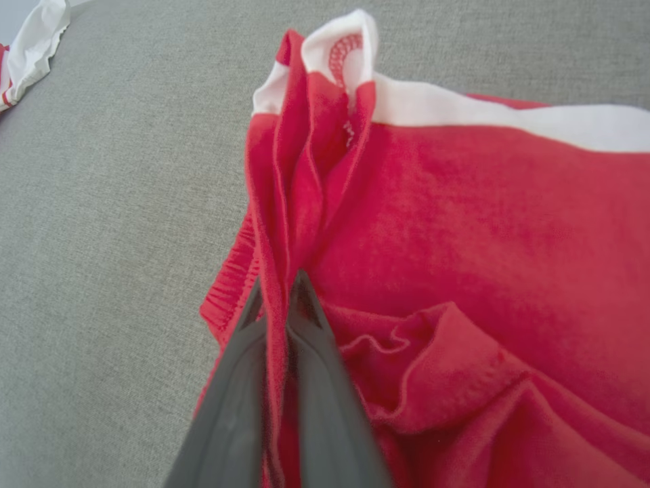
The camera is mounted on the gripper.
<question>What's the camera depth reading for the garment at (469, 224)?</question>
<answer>Approximately 0.126 meters</answer>
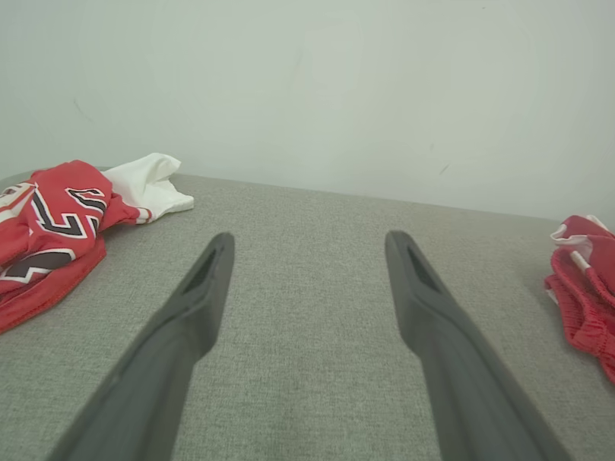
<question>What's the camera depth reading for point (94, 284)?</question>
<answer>Approximately 0.257 meters</answer>
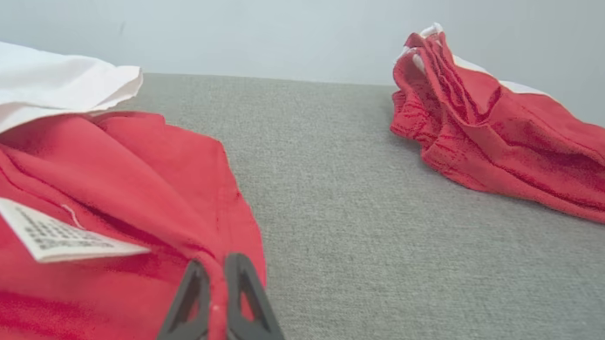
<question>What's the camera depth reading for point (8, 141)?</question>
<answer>Approximately 0.186 meters</answer>
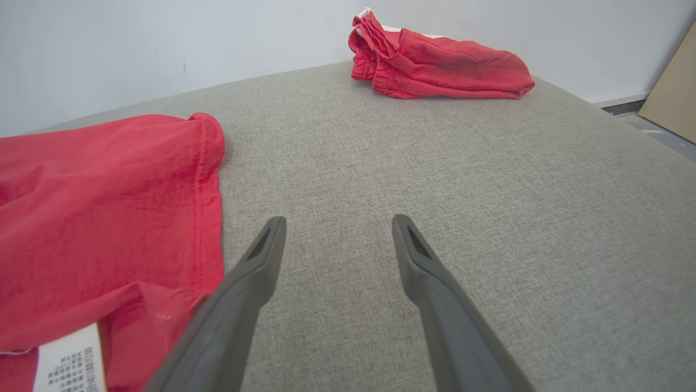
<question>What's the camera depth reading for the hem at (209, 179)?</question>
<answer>Approximately 0.191 meters</answer>
